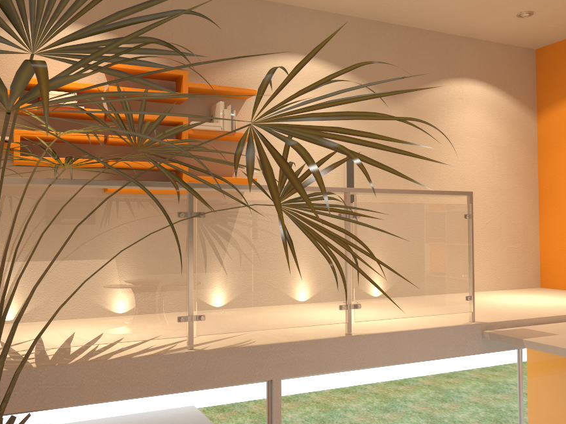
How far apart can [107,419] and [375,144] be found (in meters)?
2.08

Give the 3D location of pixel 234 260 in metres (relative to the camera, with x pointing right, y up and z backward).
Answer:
(-0.27, -0.27, -3.20)

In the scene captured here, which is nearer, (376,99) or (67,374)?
(67,374)

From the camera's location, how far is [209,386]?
3077 millimetres

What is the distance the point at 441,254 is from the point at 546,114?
3.23 metres

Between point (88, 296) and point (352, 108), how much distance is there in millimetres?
3203

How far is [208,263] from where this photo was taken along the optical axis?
3129mm

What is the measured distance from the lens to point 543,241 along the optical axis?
6212 mm

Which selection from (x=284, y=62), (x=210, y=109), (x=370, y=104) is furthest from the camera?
(x=370, y=104)

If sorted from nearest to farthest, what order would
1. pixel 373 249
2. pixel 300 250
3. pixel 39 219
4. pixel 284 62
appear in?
pixel 39 219, pixel 300 250, pixel 373 249, pixel 284 62

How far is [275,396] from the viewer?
3244 millimetres

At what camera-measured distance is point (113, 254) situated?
2911 millimetres

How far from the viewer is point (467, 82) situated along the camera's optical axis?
232 inches

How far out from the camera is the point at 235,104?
4764mm

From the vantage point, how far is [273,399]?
3.24 meters

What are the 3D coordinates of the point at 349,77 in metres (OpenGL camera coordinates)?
(0.61, 1.23, -5.26)

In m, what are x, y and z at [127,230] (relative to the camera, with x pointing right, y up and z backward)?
(-0.80, -0.09, -2.95)

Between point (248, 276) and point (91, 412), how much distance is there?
1053 mm

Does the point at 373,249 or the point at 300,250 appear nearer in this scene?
the point at 300,250

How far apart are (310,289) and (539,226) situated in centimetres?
388

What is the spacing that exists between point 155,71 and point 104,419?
85.9 inches

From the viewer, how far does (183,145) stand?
2937 millimetres

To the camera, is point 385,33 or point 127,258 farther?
point 385,33
